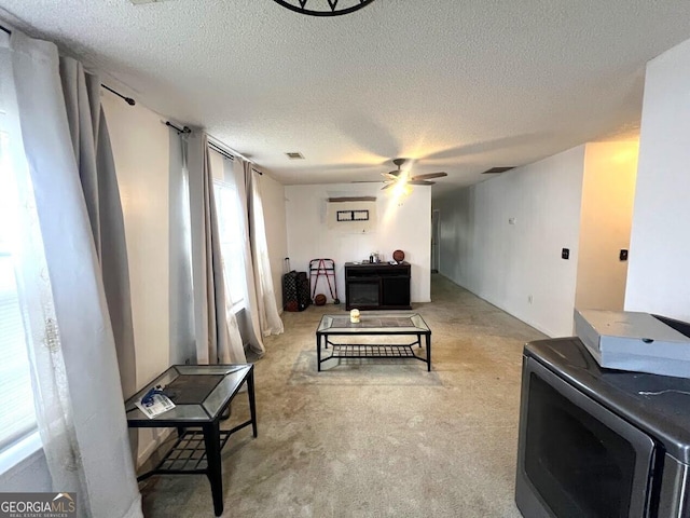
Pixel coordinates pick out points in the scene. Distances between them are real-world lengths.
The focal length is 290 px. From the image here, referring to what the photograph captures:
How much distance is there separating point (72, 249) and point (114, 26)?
3.05 feet

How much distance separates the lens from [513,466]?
5.56ft

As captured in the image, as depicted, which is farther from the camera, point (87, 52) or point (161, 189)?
point (161, 189)

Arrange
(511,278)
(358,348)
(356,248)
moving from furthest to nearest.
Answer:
(356,248) → (511,278) → (358,348)

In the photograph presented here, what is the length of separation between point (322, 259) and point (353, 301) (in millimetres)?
1011

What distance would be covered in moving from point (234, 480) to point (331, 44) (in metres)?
2.34

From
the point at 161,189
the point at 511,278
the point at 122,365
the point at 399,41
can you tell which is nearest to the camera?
the point at 399,41

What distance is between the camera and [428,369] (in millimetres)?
2807

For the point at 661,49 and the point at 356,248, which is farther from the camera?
the point at 356,248

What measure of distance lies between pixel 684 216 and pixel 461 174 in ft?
11.3

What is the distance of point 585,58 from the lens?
144 cm

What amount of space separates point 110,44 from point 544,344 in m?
2.34

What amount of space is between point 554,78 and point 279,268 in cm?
425

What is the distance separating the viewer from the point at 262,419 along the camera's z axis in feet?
7.13

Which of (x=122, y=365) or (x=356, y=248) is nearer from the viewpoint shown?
(x=122, y=365)

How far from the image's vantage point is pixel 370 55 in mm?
1397

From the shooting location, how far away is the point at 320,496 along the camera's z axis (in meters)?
1.53

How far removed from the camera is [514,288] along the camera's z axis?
4457 mm

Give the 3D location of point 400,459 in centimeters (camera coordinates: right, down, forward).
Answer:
(34, 123, 176)

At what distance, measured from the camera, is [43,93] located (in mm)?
1139

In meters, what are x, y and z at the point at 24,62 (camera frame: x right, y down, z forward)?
(-1.26, -0.77, 1.12)

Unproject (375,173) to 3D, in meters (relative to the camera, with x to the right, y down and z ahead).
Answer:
(0.47, -1.32, 4.41)

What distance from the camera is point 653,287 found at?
1.51 m
